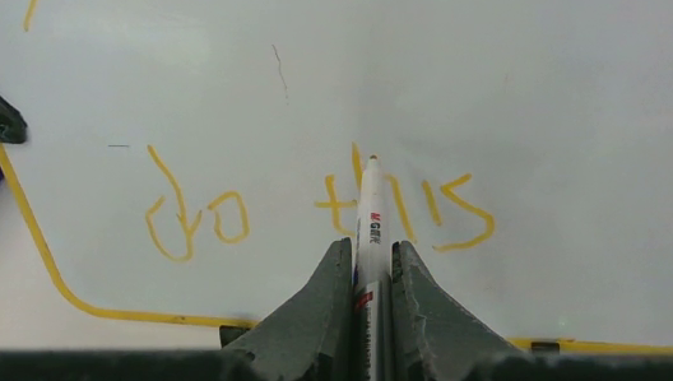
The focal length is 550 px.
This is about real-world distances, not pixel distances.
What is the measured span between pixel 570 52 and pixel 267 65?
12.2 cm

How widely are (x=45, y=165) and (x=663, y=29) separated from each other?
29.0 centimetres

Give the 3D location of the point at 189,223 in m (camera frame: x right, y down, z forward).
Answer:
(-0.074, 0.017, 0.287)

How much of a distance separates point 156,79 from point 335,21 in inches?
3.49

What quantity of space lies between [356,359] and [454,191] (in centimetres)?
15.2

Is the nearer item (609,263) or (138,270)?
(609,263)

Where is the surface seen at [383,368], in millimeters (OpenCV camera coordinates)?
(8, 31, 97)

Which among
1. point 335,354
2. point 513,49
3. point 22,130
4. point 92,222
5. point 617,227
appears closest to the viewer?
point 335,354

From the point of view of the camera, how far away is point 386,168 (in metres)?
0.243

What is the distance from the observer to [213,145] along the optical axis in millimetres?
261

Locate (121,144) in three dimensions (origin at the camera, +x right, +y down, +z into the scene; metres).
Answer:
(-0.103, -0.022, 0.275)

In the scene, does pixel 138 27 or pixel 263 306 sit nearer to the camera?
pixel 138 27

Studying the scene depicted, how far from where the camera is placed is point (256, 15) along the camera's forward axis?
22.5cm

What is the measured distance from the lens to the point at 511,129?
0.221 metres

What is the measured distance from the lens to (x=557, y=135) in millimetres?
217

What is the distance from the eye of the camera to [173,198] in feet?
0.927

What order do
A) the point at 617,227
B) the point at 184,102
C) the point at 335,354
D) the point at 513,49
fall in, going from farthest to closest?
the point at 184,102 → the point at 617,227 → the point at 513,49 → the point at 335,354

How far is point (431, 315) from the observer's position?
3.63 inches

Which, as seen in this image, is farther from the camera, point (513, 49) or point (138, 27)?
point (138, 27)

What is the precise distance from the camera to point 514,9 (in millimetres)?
199

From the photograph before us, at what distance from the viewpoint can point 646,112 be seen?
0.668 ft

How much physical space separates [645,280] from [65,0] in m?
0.282
